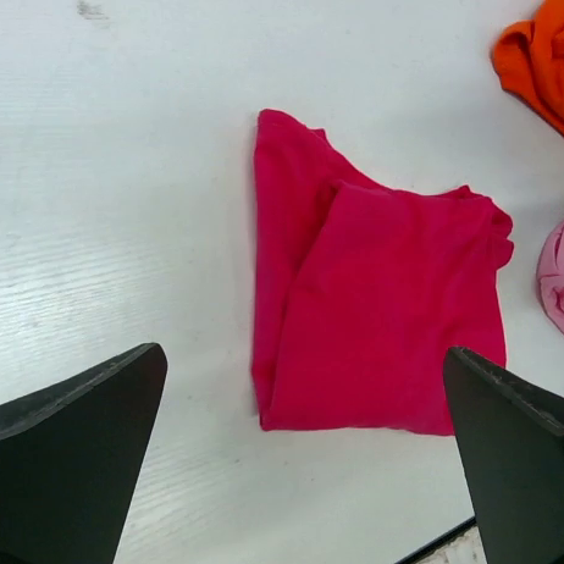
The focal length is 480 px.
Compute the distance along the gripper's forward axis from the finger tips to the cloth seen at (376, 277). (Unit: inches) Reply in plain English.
Something like 6.1 inches.
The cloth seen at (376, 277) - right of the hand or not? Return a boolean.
True
